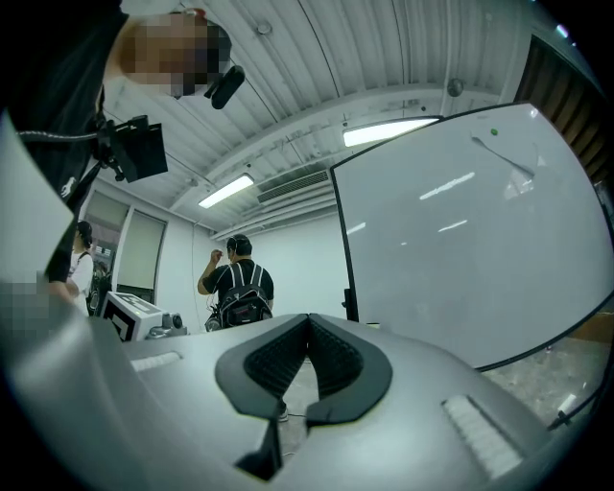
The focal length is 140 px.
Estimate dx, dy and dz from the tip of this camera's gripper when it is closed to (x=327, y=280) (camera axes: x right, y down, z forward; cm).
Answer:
(36.1, 63.3, 253.9)

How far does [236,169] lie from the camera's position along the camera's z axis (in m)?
1.953

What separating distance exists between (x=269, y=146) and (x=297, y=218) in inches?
62.80

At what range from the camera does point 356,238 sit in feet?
1.721

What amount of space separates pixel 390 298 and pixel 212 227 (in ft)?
13.590

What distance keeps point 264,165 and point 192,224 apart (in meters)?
2.775

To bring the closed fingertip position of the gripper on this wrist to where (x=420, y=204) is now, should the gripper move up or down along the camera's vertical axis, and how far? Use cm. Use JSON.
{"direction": "up", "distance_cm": 18.4}

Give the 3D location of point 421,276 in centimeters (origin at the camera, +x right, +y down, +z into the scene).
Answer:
(34.3, 10.0, 37.0)

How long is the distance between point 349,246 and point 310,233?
2.437m

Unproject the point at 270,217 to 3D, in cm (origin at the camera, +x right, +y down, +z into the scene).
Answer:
(-75.2, -52.0, 274.5)

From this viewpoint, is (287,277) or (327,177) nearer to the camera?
(327,177)

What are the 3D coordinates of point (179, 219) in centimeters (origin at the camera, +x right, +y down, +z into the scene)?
(-322.3, -62.0, 290.0)

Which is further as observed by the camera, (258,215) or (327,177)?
(258,215)

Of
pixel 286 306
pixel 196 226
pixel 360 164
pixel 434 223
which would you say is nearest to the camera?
pixel 434 223

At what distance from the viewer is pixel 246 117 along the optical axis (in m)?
1.222

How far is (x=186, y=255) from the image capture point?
2959 mm

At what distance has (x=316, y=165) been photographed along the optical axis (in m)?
2.015

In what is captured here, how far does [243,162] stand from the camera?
1856 mm

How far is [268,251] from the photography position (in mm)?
3287

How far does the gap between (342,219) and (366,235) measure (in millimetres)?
120

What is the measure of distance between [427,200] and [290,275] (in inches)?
110.01

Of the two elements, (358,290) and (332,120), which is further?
(332,120)

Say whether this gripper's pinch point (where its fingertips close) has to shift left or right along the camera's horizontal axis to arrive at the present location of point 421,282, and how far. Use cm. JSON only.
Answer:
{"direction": "right", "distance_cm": 34.8}

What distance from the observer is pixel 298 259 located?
2947mm

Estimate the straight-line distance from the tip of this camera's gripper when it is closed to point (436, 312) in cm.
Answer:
46.1

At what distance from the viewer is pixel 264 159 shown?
185.5 cm

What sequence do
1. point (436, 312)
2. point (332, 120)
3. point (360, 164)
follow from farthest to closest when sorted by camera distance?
1. point (332, 120)
2. point (360, 164)
3. point (436, 312)
